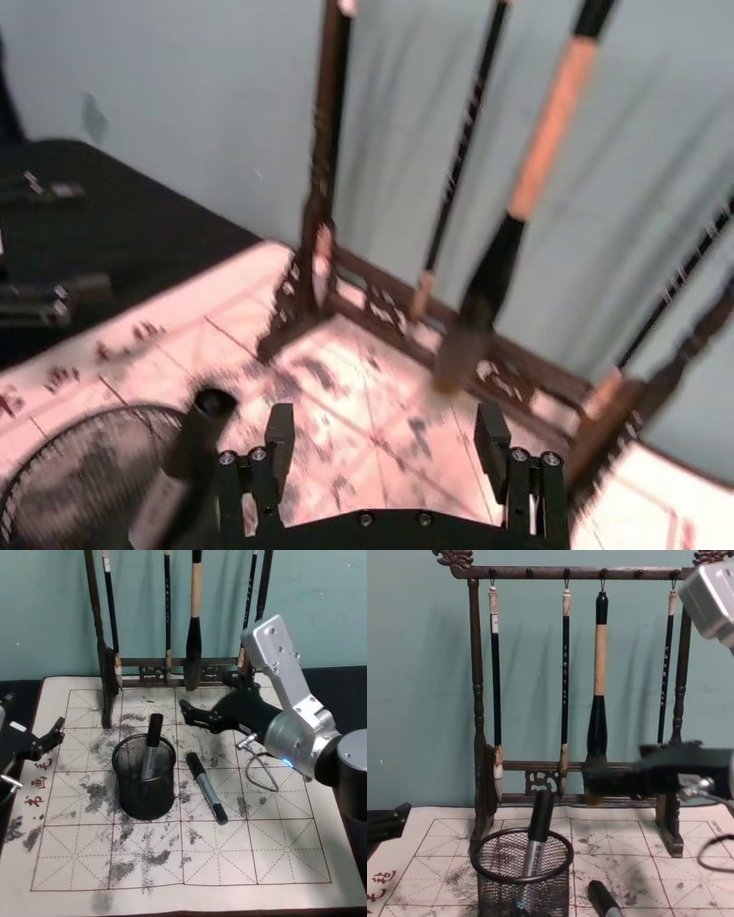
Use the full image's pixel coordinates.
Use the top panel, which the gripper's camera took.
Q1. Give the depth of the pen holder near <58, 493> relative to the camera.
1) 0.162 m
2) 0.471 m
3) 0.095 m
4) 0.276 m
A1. 4

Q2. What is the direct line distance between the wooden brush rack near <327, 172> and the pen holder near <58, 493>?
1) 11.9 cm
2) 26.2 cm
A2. 2

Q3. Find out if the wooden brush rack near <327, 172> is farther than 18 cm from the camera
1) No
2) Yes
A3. 2

